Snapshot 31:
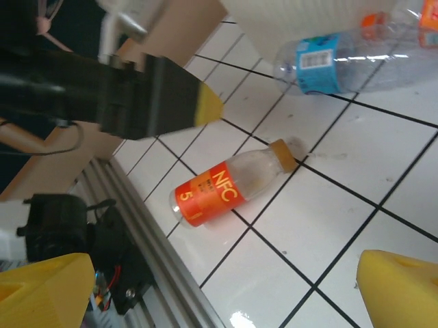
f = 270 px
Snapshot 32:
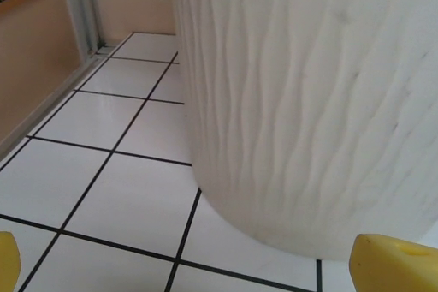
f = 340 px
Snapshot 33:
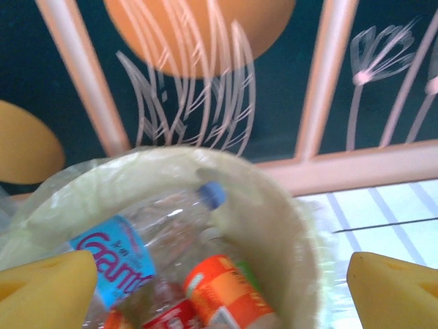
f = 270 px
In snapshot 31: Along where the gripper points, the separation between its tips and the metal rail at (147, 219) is 11.5 in.
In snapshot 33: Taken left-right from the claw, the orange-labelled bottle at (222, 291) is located 0.1 in to the right.
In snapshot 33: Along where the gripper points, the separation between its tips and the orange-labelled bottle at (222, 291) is 4.1 in.
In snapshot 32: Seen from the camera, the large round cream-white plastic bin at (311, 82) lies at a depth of 5.8 in.
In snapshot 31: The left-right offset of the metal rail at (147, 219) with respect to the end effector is 4.8 in to the left.
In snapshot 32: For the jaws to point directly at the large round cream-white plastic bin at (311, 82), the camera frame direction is up.
